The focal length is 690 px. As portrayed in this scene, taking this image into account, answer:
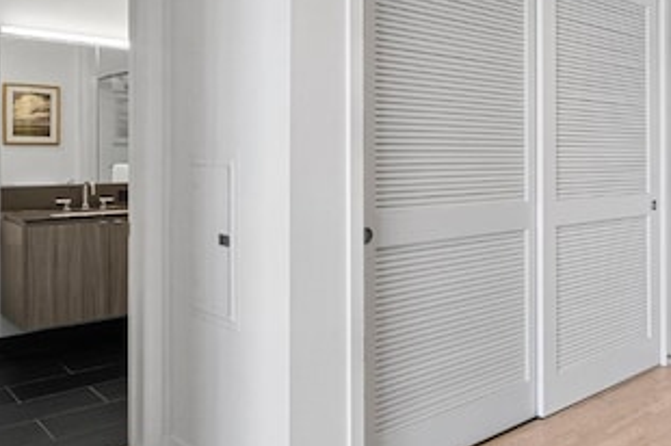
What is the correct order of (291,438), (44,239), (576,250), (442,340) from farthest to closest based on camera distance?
1. (44,239)
2. (576,250)
3. (442,340)
4. (291,438)

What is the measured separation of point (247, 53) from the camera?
7.54 ft

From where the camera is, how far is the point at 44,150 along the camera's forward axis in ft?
15.2

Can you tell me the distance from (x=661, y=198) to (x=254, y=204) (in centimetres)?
240

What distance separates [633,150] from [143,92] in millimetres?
2347

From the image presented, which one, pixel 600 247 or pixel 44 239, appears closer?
pixel 600 247

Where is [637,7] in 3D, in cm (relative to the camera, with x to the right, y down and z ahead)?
(158, -114, 337)

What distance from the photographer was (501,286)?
2.82 m

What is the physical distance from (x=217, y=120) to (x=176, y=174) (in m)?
0.39

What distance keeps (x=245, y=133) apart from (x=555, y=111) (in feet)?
4.69

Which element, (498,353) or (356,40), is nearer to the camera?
(356,40)

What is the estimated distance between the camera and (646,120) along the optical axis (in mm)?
3456

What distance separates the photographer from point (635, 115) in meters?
3.40

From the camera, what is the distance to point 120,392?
3.74m

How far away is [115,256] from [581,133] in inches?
110

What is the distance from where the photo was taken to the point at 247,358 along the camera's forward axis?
2360 mm

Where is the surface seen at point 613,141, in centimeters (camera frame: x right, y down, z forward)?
(140, -41, 328)

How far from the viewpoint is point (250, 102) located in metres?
2.29

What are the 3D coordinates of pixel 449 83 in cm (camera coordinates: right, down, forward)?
(44, -54, 260)

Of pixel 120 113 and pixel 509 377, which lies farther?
pixel 120 113

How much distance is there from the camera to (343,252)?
7.40ft

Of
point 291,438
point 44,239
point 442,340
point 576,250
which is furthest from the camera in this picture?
point 44,239

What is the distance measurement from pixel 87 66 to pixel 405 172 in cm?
297
